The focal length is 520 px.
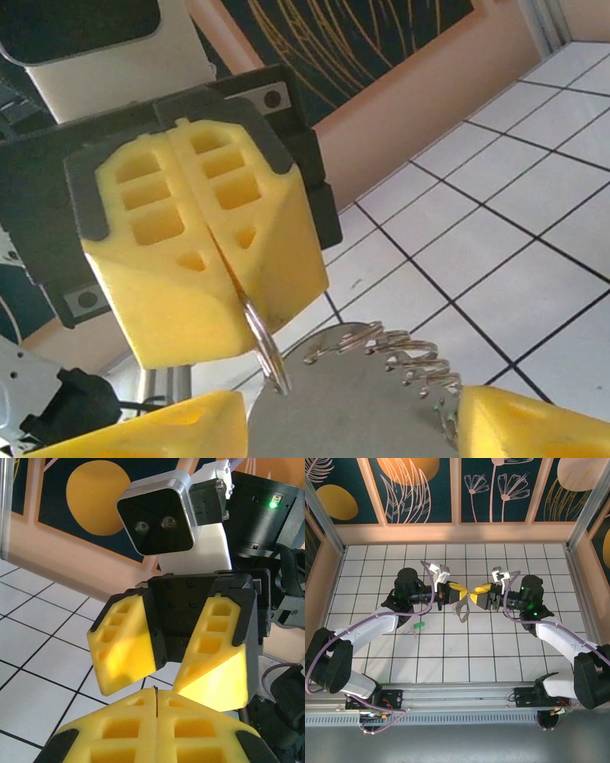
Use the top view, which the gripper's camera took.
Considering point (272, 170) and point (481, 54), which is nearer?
point (272, 170)

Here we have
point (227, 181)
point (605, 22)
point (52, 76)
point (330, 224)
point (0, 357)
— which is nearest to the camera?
point (227, 181)

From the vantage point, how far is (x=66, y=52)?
14.2 centimetres

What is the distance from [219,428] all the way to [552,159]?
0.557 meters

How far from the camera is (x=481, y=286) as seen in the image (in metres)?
0.464

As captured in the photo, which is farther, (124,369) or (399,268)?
(124,369)

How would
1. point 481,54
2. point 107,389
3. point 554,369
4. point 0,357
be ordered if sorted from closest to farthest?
point 554,369
point 0,357
point 107,389
point 481,54

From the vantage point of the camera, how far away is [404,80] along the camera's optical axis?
762mm

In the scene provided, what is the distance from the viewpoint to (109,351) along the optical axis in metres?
0.810

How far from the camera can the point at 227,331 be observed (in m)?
0.104

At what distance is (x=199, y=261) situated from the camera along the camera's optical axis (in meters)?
0.108

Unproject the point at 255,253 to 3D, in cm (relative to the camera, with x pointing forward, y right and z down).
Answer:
(10.5, -1.0, 0.5)

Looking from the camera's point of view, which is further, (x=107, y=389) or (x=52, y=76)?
(x=107, y=389)

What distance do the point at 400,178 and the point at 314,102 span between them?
0.167 m

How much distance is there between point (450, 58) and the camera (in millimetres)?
764

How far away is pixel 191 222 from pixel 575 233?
425 mm

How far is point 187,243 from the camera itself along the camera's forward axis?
0.358 ft

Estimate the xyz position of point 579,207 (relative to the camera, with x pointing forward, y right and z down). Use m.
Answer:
(0.464, 0.258, -0.021)

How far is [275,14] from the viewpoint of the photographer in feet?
2.289

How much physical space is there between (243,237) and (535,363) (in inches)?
13.17

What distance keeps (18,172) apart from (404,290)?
0.429 meters

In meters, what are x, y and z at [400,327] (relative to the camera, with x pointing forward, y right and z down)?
(0.490, 0.092, 0.094)

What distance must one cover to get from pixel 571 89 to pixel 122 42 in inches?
25.00
